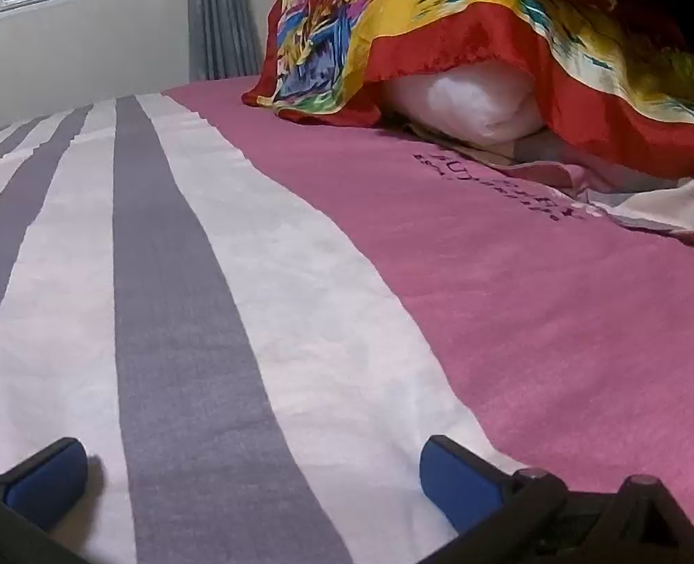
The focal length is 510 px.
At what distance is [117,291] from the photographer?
0.668 feet

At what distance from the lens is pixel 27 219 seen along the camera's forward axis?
0.957 feet

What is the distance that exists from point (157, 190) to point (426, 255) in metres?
0.20

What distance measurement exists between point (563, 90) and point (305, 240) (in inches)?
10.99

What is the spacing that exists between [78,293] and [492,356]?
174 millimetres

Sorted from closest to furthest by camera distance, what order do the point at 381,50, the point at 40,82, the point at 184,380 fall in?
the point at 184,380 < the point at 381,50 < the point at 40,82

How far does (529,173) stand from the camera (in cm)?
41.1

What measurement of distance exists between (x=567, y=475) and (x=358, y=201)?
21.4 cm

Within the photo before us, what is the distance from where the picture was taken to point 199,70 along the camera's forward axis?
5.935 ft

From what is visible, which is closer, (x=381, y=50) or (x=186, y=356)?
(x=186, y=356)

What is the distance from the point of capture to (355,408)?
148 mm

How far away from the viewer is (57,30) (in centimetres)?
153.3

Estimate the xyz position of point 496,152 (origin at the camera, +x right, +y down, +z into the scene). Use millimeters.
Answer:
(138, -118, 437)

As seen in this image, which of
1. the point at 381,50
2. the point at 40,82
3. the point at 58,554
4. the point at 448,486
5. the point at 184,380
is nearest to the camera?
the point at 58,554

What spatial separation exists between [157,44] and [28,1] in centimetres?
56.1

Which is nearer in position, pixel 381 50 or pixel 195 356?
pixel 195 356

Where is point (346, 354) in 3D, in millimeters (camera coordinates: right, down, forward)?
(0, 25, 172)

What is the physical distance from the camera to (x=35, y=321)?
0.18 meters

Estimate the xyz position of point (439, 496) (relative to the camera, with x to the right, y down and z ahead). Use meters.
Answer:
(0.024, 0.050, 0.113)

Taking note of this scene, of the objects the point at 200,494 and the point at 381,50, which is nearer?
the point at 200,494

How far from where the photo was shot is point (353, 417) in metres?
0.14

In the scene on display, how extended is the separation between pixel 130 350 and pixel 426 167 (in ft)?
1.00

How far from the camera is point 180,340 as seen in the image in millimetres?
172
